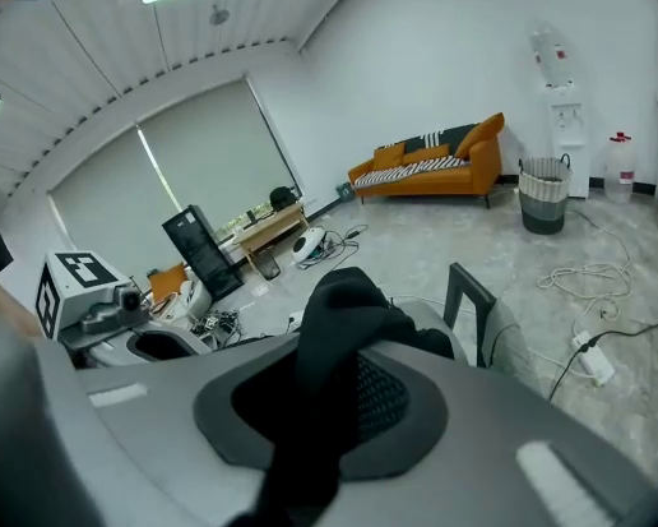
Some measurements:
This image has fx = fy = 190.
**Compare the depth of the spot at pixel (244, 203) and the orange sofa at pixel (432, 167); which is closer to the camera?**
The orange sofa at pixel (432, 167)

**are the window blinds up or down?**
mostly down

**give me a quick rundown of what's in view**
A tilted wide-angle view of a white-walled room with a shiny grey floor, furnished with a sofa, a wooden desk and a water dispenser. Cables and a power strip lie on the floor. Up close there's a grey surface with a dark recess and some black fabric over it.

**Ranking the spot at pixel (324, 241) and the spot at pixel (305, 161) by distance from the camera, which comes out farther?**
The spot at pixel (305, 161)

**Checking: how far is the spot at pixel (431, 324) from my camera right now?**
0.47 meters

